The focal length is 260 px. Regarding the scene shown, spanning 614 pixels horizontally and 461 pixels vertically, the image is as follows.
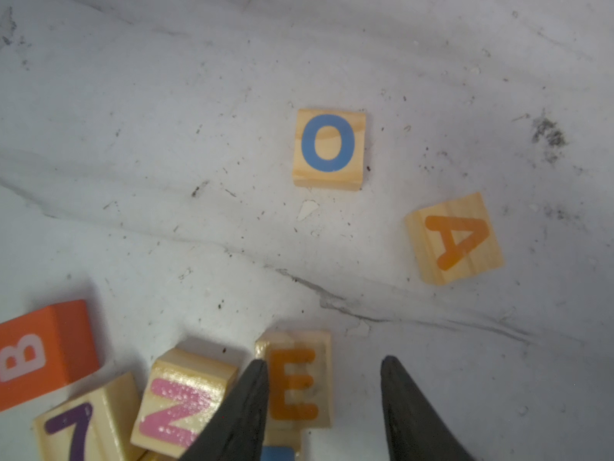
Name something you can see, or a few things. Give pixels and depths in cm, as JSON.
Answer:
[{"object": "block", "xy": [454, 239], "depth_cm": 10.2}]

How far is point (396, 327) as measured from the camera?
4.48 inches

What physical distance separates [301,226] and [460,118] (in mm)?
93

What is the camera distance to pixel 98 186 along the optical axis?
0.13 metres

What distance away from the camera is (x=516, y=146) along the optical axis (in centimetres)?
11.9

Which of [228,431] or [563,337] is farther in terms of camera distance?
[563,337]

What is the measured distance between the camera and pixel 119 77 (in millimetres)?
134

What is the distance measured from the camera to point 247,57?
0.13 m

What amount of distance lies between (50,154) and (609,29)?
0.943ft

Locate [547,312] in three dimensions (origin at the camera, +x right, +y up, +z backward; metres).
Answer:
(0.109, -0.034, -0.111)

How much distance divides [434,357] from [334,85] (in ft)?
0.42

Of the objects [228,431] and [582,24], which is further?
[582,24]

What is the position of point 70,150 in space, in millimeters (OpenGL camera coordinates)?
(-114, 36, -131)

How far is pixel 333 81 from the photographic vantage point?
12.8 cm

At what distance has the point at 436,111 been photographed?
0.12 m

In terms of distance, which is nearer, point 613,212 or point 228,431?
point 228,431

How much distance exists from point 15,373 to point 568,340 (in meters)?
0.23

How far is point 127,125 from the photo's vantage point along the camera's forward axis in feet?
0.43
